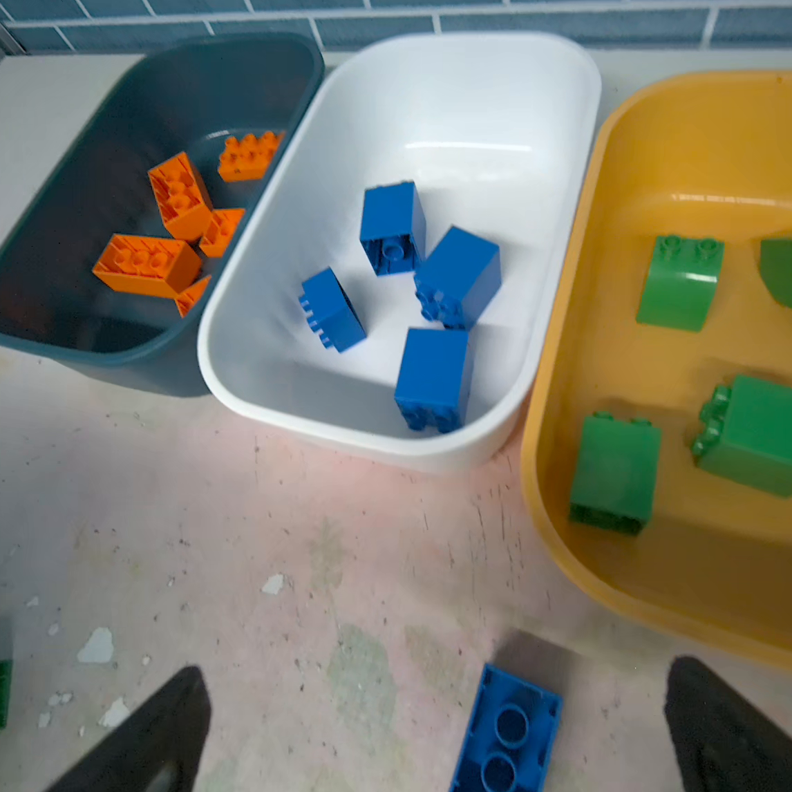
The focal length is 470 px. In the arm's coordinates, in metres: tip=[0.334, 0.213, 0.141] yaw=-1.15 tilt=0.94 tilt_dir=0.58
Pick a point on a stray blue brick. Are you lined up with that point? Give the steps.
Stray blue brick: at (515, 709)
Going straight down, the gripper lands at: (484, 674)
Offset right in the picture ≈ 0.011 m
Offset up in the picture ≈ -0.012 m
Picture right, in the arm's axes = (cos(yaw), sin(yaw)) = (cos(-1.15), sin(-1.15)) = (0.408, -0.913)
Picture up, in the arm's axes = (-sin(yaw), cos(yaw)) = (0.913, 0.408)
Move = offset right × picture right + offset up × picture up = 0.011 × (0.408, -0.913) + (-0.012) × (0.913, 0.408) = (-0.006, -0.015) m
Target = tip + move = (0.334, 0.213) + (-0.006, -0.015) = (0.328, 0.198) m
Length of the move = √((-0.006)² + (-0.015)²) = 0.016 m
Lined up (within 0.02 m)? 0.016 < 0.02, so yes
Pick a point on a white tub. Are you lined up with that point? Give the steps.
White tub: at (464, 113)
Going straight down, the gripper lands at: (484, 674)
Offset right in the picture ≈ 0.006 m (measured parallel to the ground, though from here the point appears left of the landing spot)
Offset up in the picture ≈ 0.310 m
Picture right, in the arm's axes = (cos(yaw), sin(yaw)) = (cos(-1.15), sin(-1.15)) = (0.408, -0.913)
Picture up, in the arm's axes = (-sin(yaw), cos(yaw)) = (0.913, 0.408)
Move = offset right × picture right + offset up × picture up = 0.006 × (0.408, -0.913) + 0.310 × (0.913, 0.408) = (0.285, 0.121) m
Target = tip + move = (0.334, 0.213) + (0.285, 0.121) = (0.619, 0.334) m
Length of the move = √(0.285² + 0.121²) = 0.310 m
Lined up (within 0.02 m)? 0.310 ≥ 0.02, so no
